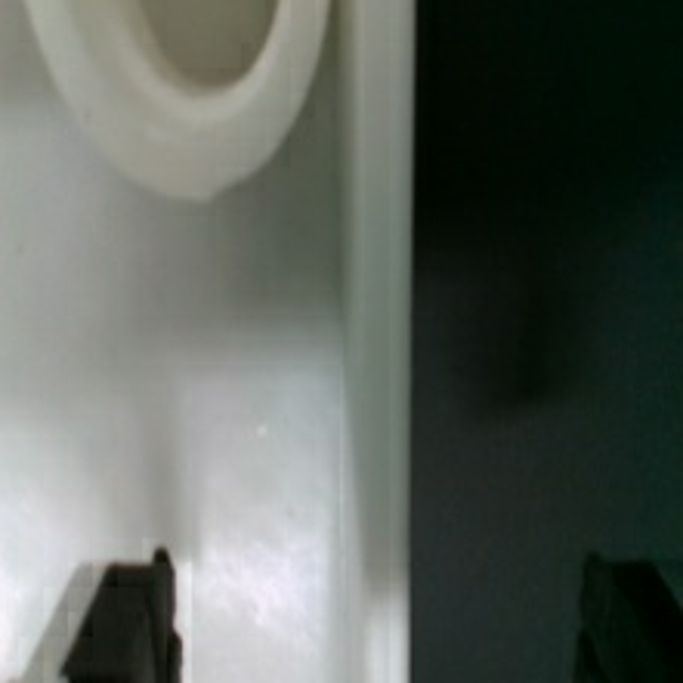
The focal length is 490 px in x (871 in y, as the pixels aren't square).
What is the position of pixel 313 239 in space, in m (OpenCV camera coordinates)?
(-0.005, -0.011, 0.095)

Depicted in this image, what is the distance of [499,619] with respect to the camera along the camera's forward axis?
0.387ft

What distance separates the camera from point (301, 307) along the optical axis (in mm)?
97

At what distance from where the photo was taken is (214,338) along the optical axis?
0.10 m

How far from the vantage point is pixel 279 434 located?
0.335 feet

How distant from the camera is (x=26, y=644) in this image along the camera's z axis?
104 millimetres

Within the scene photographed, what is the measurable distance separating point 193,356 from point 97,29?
0.04 m

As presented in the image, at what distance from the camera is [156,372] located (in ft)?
0.32

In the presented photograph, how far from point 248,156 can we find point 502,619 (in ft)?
0.28

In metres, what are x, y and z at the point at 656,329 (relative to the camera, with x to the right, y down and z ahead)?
(0.070, -0.002, 0.108)

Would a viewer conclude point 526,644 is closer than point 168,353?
No

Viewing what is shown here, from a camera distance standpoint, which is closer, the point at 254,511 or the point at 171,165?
the point at 171,165

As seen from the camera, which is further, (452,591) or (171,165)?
(452,591)

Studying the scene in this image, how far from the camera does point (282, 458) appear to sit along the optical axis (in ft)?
0.34

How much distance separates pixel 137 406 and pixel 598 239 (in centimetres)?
9.7

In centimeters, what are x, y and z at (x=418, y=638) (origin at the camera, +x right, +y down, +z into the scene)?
(1.8, 3.9, 11.6)

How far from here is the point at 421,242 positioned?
9.8 centimetres

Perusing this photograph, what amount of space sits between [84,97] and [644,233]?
0.355 feet

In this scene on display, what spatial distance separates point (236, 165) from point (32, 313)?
43 mm

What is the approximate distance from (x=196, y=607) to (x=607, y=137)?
0.337ft

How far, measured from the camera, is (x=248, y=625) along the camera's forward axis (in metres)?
0.11
